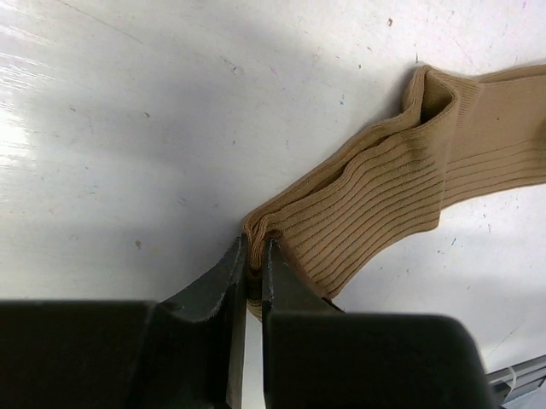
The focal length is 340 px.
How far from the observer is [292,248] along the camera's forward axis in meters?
0.168

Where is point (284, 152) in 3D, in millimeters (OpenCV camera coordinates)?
(6, -24, 147)

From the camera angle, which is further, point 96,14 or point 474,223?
point 474,223

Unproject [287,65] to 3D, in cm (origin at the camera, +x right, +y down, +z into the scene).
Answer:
(0.6, -5.6, 13.1)

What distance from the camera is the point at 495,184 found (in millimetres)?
230

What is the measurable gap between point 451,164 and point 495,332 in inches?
11.19

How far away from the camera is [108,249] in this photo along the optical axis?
5.06 inches

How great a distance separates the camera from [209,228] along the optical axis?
14.6 centimetres

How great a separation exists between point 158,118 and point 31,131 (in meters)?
0.038

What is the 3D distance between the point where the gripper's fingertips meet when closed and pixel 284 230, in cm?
1.8

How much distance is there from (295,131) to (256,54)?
3.6cm

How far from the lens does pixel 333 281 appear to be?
0.192 m

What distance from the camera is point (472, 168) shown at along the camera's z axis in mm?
213

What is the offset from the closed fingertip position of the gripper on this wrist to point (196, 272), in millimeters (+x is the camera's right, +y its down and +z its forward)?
(-28, 12, 3)

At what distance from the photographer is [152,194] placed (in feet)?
0.419

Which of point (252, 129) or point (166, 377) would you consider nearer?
point (166, 377)

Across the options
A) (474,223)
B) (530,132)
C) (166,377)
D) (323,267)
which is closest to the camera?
(166,377)

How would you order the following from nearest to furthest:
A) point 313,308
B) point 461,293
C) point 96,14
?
point 313,308 < point 96,14 < point 461,293

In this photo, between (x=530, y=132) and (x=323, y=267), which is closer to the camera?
(x=323, y=267)

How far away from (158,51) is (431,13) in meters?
0.126

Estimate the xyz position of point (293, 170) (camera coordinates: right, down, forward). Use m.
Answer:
(0.010, -0.016, 0.154)

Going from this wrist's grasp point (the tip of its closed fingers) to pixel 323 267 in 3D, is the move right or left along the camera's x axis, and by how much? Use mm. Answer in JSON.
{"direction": "right", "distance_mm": 34}

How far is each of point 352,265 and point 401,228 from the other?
37 mm

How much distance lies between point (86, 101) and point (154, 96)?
2.1cm

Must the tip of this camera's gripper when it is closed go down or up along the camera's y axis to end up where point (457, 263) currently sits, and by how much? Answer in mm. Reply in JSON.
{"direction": "down", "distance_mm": 28}

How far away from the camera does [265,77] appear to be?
0.129 metres

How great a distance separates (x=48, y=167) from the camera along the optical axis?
0.108 meters
